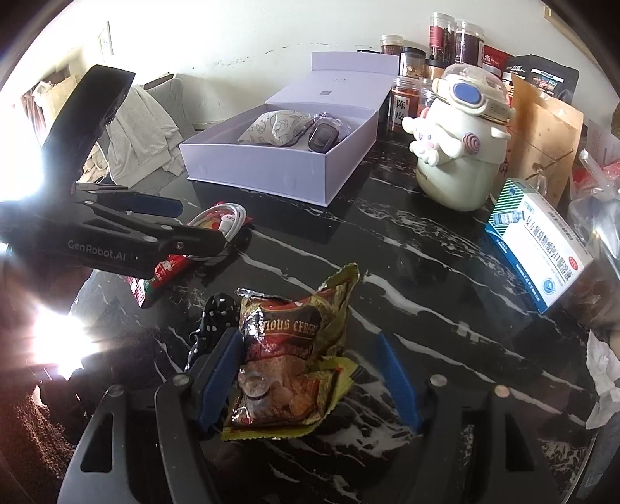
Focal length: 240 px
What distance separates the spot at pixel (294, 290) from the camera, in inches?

7.1 in.

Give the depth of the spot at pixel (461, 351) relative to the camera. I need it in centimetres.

13.8 cm.

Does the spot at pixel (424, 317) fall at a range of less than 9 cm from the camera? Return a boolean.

False

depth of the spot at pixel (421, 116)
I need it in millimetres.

207 mm.

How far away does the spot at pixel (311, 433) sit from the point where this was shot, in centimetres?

11.5 cm.

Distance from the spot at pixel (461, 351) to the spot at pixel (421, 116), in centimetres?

24.3 cm.

